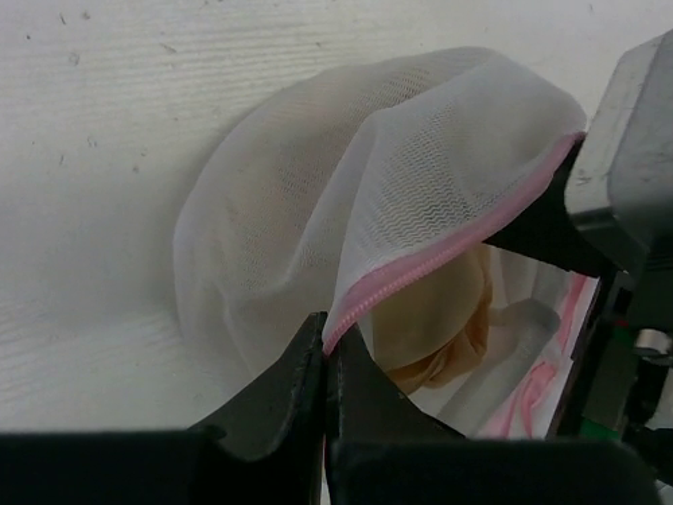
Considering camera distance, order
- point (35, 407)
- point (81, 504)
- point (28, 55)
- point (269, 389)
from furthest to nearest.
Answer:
1. point (35, 407)
2. point (28, 55)
3. point (269, 389)
4. point (81, 504)

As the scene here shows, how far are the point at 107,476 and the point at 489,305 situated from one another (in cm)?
23.9

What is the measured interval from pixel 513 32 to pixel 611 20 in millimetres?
77

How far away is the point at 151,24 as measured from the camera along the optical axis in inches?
7.98

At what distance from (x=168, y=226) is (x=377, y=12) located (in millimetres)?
135

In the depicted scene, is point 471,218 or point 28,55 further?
point 28,55

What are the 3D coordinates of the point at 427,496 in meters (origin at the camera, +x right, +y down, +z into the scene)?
(0.005, 0.015, 0.032)

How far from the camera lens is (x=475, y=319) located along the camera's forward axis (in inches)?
9.90

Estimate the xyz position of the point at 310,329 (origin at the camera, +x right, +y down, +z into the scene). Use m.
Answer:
(-0.006, 0.018, 0.126)

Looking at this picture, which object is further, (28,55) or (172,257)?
(172,257)

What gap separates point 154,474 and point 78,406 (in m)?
0.21

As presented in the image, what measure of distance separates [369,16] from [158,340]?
0.17 m

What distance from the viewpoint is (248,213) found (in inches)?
8.63

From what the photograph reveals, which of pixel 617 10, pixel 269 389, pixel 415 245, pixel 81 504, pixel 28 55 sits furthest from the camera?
pixel 617 10

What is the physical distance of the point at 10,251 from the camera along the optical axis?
7.83 inches

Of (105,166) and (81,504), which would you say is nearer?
(81,504)

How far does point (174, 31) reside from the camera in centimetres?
20.6

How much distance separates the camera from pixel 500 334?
24.9 cm

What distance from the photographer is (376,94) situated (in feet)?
0.78

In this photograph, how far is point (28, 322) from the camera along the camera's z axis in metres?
0.21

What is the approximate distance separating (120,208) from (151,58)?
60mm

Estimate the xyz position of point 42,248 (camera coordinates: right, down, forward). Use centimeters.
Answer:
(-11.0, -0.2, 20.3)

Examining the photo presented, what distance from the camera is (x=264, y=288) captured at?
0.708ft
